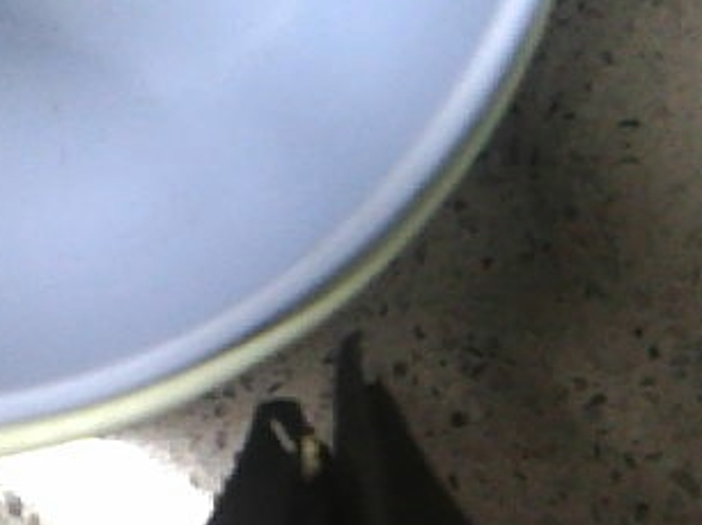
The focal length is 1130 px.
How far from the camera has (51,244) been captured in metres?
0.129

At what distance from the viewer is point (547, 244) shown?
163 mm

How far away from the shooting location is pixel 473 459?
159 mm

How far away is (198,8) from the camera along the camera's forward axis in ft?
0.514

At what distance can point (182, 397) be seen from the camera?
0.103 metres

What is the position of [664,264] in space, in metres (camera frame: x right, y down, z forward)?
(0.044, 0.000, 0.162)

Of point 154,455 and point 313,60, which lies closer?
point 313,60

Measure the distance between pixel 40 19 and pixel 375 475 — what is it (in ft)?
0.306

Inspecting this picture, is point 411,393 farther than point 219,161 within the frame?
Yes

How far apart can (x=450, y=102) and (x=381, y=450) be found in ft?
0.103

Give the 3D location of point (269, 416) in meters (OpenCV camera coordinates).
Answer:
(-0.008, 0.015, 0.109)

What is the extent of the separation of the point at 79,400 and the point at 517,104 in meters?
0.089

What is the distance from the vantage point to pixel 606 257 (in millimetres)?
162

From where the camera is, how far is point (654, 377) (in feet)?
0.523

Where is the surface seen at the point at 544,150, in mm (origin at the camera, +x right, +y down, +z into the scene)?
(28, -16, 166)

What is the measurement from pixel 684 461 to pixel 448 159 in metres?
0.076

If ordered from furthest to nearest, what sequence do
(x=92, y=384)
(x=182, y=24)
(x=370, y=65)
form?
(x=182, y=24) > (x=370, y=65) > (x=92, y=384)

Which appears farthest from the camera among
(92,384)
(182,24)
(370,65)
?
(182,24)

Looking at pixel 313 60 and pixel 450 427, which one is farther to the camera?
pixel 450 427

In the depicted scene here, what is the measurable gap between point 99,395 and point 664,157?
0.316 feet

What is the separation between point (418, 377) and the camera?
0.161m

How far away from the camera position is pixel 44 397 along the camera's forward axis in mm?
102

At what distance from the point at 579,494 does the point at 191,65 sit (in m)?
0.079
